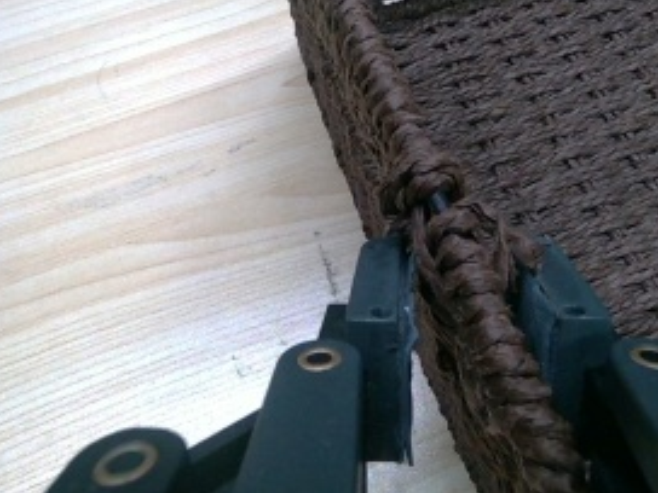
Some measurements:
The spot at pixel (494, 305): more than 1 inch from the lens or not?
yes

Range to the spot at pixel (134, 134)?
10.1 inches

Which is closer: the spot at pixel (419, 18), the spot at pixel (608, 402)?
the spot at pixel (608, 402)

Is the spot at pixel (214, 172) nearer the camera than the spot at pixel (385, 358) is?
no

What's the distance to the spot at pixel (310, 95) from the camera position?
9.8 inches

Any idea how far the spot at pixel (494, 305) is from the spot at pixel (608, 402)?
0.9 inches

